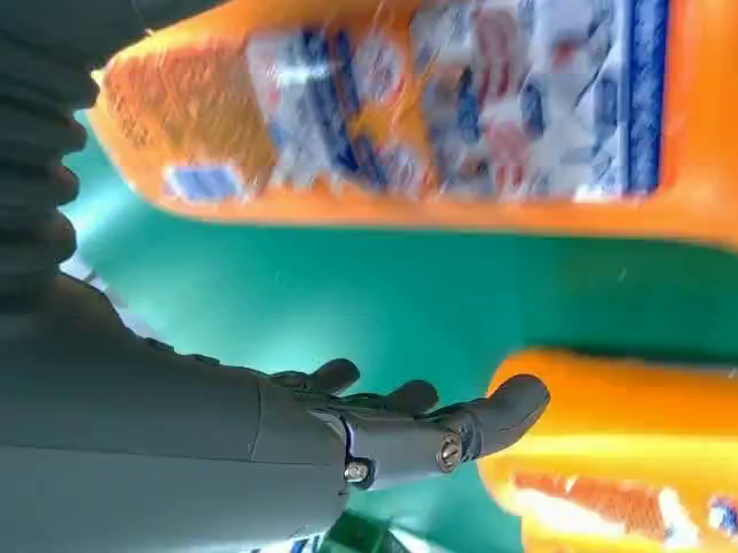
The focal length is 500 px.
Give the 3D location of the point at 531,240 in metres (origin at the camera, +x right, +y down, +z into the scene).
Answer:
(0.064, -0.014, 0.193)

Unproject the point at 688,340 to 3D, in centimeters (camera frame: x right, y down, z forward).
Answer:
(13.2, 2.6, 19.3)

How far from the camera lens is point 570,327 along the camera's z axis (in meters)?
0.220

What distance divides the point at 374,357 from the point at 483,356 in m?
0.081

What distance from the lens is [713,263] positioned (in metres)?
0.163

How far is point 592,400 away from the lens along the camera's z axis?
0.198 m

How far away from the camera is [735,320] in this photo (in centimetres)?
17.6

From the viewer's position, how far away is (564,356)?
8.86 inches

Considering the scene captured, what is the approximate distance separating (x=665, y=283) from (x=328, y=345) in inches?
8.54

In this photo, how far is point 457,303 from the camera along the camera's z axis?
0.245 m

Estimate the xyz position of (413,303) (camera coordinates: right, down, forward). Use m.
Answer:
(0.024, 0.014, 0.262)

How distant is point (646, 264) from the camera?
0.176 meters

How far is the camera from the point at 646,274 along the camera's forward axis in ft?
0.589

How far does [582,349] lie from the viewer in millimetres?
227
